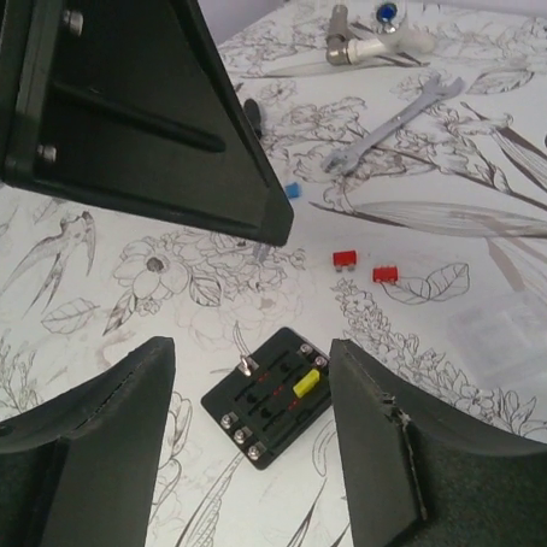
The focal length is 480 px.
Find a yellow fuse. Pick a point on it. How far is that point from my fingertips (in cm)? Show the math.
Where the fingertips would meet: at (240, 349), depth ≈ 14.9 cm
Yellow fuse: at (306, 384), depth ≈ 29.7 cm
Forward = object depth - fingertip depth = 29.7 - 14.9 = 14.8 cm
Right of the fingertips ≈ 3.6 cm
Down from the fingertips ≈ 4.0 cm
Straight-line distance = √(forward² + right² + down²) = √(14.8² + 3.6² + 4.0²) = 15.7 cm
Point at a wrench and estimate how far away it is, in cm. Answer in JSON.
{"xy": [341, 163], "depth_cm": 46.3}
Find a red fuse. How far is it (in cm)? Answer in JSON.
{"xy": [346, 259], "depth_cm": 38.7}
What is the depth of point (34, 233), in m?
0.546
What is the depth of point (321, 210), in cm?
43.8
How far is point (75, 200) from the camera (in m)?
0.115
